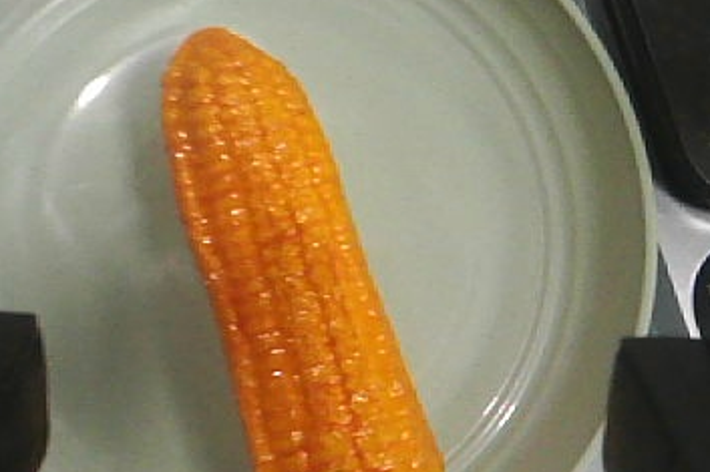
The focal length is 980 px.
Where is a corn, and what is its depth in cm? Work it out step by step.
Pixel: (346, 460)
Opposite edges: (220, 330), (373, 284)
Span in the image = √((373 − 220)² + (330 − 284)²) = 160 px
Actual span ≈ 3.5 cm
Depth = focal length × actual span / span in the image = 980 × 3.5 / 160 = 21.4 cm
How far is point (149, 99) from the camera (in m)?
0.26
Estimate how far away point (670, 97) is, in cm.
25.1
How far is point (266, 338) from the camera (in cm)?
21.6
